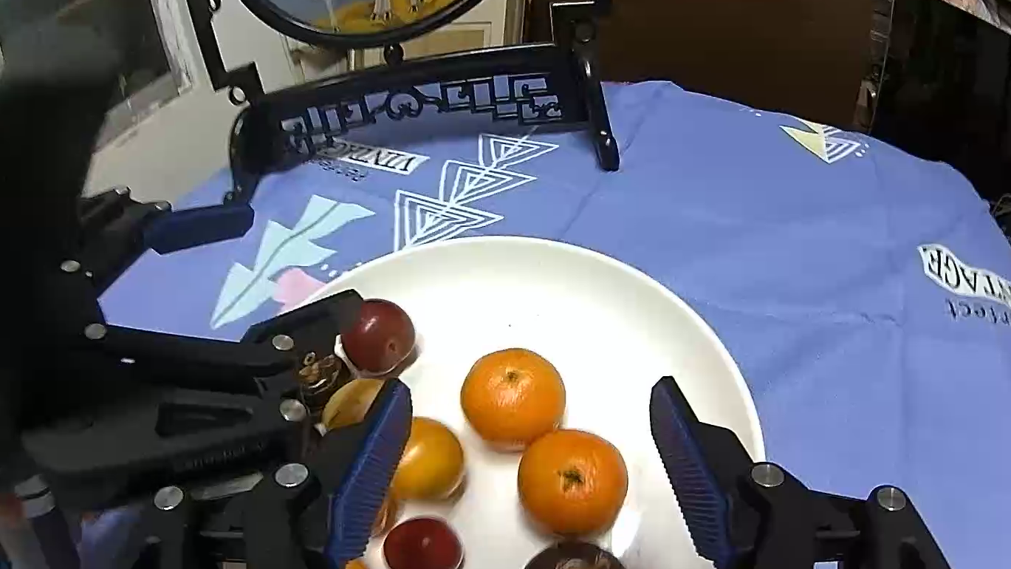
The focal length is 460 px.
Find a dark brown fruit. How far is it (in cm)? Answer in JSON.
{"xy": [379, 341], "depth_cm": 21.5}
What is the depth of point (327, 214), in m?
0.367
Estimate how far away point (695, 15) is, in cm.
86.9
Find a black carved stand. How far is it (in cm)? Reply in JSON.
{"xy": [531, 84], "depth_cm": 41.1}
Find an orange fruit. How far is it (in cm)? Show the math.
Location: (511, 394)
Edges: (469, 421), (556, 370)
Apparent size = sqrt((556 - 469)**2 + (421 - 370)**2) = 101 px
Actual size ~ 4.3 cm
Distance from the camera = focal length * actual size / apparent size = 460 * 4.3 / 101 = 19.6 cm
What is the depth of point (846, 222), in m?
0.302
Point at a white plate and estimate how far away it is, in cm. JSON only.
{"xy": [613, 331], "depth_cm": 23.8}
